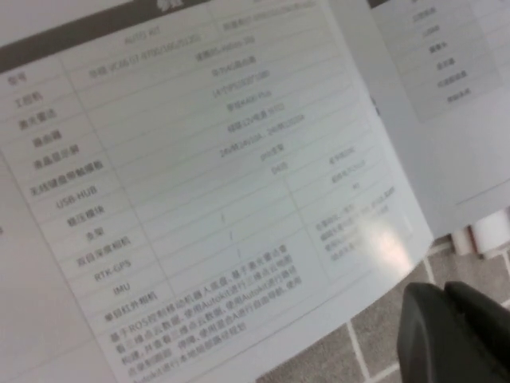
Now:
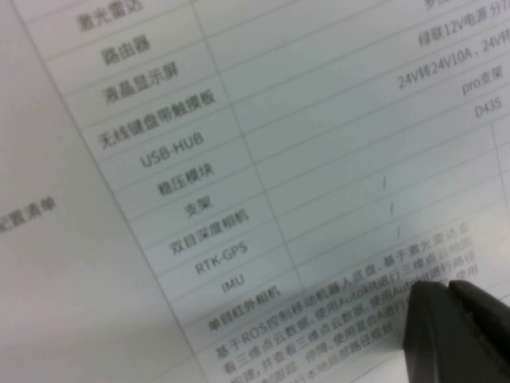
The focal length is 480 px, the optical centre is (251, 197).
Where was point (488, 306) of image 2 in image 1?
on the gripper
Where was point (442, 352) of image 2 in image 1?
on the gripper
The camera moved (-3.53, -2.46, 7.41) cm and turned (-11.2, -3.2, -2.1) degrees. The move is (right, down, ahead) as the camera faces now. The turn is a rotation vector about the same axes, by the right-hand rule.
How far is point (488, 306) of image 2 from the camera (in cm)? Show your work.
Match in image 1: it moves with the camera, so can't triangulate
Depth by eye ≈ 9.6 cm
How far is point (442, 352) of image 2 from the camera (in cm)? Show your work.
Match in image 1: it moves with the camera, so can't triangulate
Depth by eye ≈ 8.1 cm
